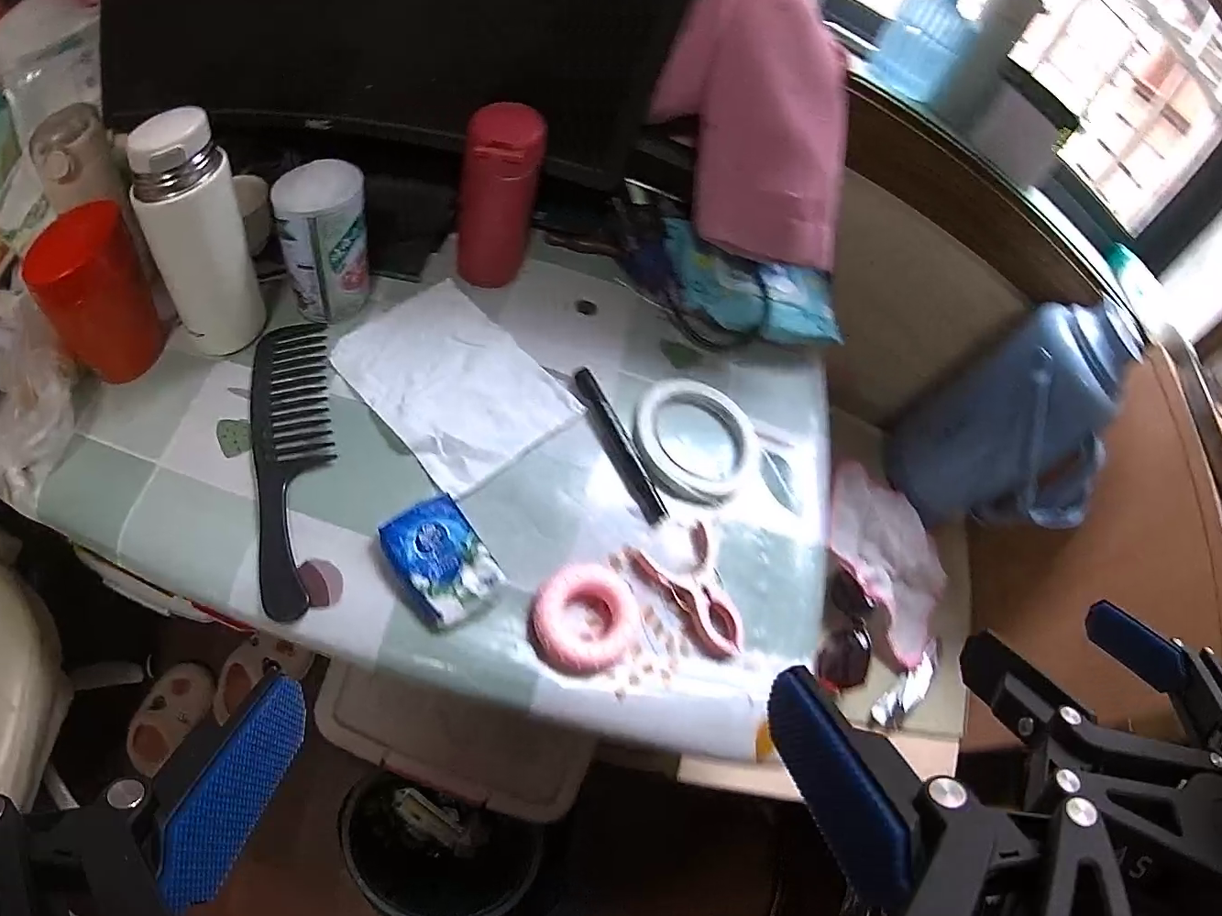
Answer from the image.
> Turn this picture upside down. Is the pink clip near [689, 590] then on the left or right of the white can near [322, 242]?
left
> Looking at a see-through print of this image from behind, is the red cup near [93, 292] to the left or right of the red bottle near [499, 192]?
right
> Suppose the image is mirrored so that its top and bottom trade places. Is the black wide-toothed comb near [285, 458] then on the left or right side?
left
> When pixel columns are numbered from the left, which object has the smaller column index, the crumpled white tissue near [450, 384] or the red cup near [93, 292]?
the red cup
